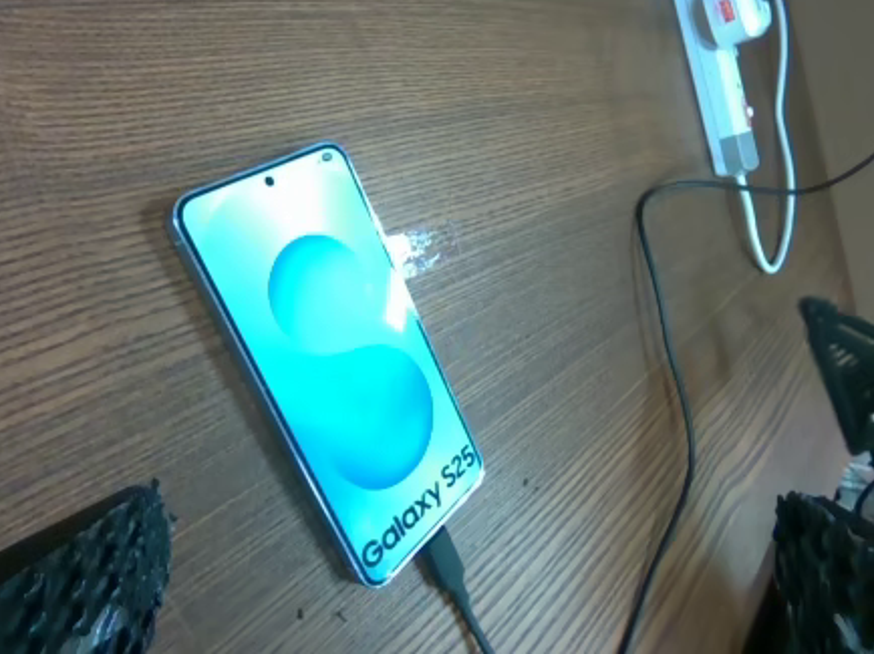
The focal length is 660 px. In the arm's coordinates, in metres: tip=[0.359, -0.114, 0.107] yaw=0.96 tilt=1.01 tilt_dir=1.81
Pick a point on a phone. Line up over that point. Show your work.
Phone: pixel (278, 238)
Where the gripper would land: (146, 484)
Error right in the picture ≈ 0.029 m
Error up in the picture ≈ 0.076 m
Picture right, in the arm's axes = (cos(yaw), sin(yaw)) = (cos(0.96), sin(0.96)) = (0.574, 0.819)
Picture up, in the arm's axes = (-sin(yaw), cos(yaw)) = (-0.819, 0.574)
Move = error right × picture right + error up × picture up = 0.029 × (0.574, 0.819) + 0.076 × (-0.819, 0.574) = (-0.046, 0.067) m
New position = tip + move = (0.359, -0.114) + (-0.046, 0.067) = (0.313, -0.047) m
Distance to move = √((-0.046)² + 0.067²) = 0.081 m
Lined up already (within 0.02 m)? 0.081 ≥ 0.02, so no
